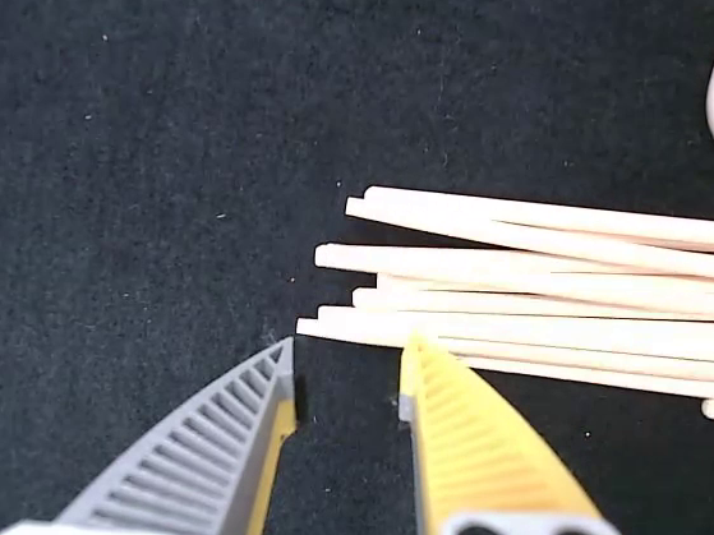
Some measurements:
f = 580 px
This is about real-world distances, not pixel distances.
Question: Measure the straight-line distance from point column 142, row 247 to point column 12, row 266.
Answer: 36mm

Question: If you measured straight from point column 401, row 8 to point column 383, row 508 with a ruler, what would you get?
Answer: 134mm

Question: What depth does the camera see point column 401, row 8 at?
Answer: 148mm

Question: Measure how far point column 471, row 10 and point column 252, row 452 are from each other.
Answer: 118mm

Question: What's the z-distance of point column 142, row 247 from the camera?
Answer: 155mm

